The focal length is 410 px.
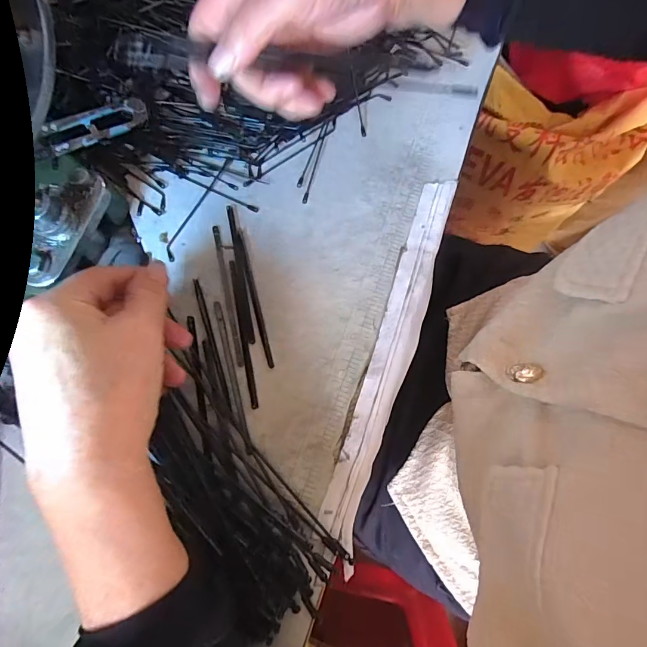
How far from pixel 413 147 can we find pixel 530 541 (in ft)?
0.837

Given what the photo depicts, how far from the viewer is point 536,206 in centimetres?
62.1

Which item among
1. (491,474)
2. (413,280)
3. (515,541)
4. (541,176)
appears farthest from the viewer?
(541,176)

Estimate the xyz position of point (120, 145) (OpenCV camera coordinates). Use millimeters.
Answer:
(-148, -129, 297)

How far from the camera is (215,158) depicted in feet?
0.977

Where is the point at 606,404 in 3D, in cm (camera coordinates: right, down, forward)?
(12.5, 3.6, 18.1)

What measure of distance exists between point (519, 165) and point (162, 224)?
0.495 m

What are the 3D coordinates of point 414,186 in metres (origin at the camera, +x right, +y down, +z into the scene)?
(0.065, -0.098, 0.292)

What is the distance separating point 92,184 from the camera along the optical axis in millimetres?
254

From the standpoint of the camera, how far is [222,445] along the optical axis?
24.4 centimetres

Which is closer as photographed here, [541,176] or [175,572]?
[175,572]

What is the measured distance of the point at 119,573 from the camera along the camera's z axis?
153 millimetres

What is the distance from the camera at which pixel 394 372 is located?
0.259m

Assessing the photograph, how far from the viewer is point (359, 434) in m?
0.244

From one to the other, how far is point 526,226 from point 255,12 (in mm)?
628

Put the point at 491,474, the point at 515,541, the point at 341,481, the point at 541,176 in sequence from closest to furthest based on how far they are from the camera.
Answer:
the point at 515,541 < the point at 491,474 < the point at 341,481 < the point at 541,176

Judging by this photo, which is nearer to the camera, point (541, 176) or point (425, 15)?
point (425, 15)

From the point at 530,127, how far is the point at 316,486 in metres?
0.543

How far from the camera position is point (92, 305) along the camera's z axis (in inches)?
7.53

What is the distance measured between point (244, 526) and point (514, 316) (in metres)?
0.203

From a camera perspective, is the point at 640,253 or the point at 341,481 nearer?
the point at 640,253

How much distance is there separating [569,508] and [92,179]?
0.309 m

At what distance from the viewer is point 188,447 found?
0.248 metres
